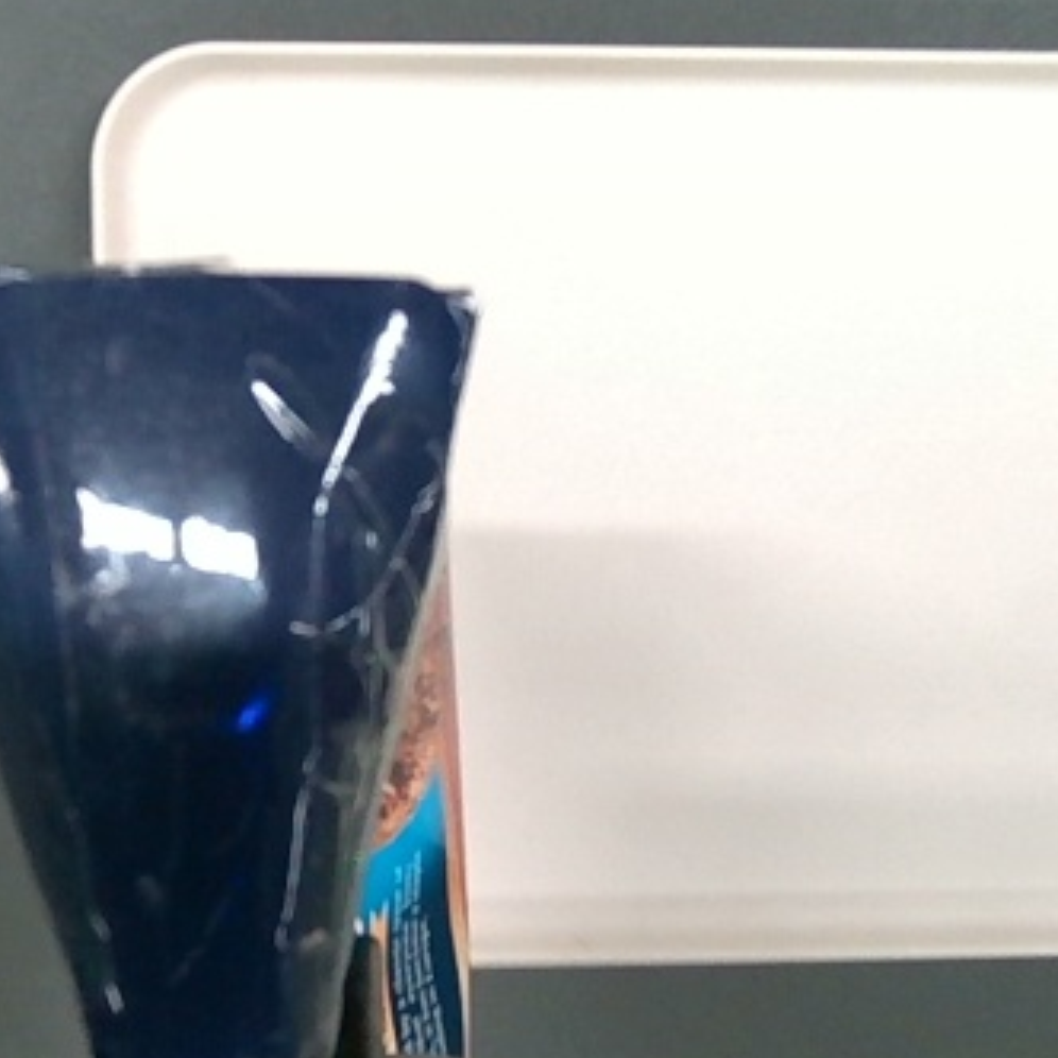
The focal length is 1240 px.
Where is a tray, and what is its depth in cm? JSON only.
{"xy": [906, 524], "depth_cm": 32.5}
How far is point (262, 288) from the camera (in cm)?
7.7
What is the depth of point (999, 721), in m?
0.335
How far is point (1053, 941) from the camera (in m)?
0.343
